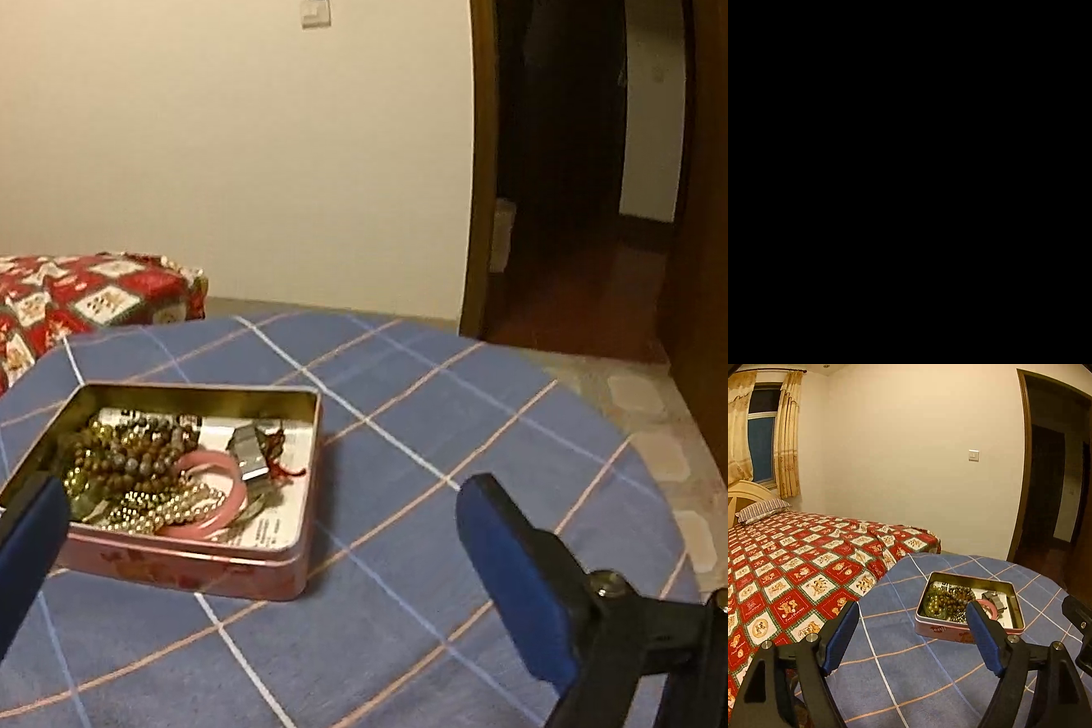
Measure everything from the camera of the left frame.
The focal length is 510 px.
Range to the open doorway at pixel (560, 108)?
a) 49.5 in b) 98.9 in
b
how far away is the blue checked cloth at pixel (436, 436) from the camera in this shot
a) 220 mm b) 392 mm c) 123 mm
b
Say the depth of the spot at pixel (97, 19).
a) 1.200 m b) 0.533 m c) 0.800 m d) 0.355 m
a
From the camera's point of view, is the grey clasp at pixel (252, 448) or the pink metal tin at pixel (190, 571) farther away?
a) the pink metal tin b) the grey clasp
b
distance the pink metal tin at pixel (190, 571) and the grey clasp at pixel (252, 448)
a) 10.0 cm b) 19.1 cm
a
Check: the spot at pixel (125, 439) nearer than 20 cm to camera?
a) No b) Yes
a
